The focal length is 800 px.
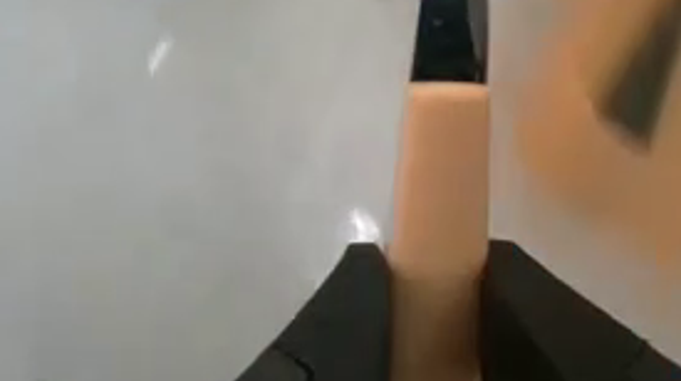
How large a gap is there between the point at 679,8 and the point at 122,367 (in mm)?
192

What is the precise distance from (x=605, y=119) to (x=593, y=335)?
0.553 feet

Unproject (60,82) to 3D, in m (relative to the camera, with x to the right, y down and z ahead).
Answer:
(-0.074, -0.029, 0.213)

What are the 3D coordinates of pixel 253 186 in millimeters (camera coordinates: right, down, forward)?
(-23, -1, 217)

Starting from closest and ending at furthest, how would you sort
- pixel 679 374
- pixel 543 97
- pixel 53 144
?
pixel 679 374 → pixel 53 144 → pixel 543 97

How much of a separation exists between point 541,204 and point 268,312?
0.082 meters

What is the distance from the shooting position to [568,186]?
229 mm

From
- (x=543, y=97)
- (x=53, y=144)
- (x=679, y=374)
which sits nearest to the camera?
(x=679, y=374)

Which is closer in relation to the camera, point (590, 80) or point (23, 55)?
point (23, 55)

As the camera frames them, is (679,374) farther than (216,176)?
No

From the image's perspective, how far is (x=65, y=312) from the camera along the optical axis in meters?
0.207

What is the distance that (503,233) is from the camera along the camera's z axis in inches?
8.85

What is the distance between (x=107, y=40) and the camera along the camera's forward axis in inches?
8.52

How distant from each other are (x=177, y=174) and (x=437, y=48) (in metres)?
0.126

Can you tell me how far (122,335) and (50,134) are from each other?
5.5 cm

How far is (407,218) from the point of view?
0.329 ft

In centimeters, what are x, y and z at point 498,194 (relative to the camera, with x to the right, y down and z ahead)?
(4.5, 0.1, 22.6)

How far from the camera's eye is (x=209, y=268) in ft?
0.699

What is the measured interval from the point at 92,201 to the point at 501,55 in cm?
12.1

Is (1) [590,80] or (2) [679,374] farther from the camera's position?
(1) [590,80]

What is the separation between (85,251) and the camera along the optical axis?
8.24 inches

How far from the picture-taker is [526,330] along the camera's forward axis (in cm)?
8.0

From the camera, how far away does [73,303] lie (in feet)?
0.680
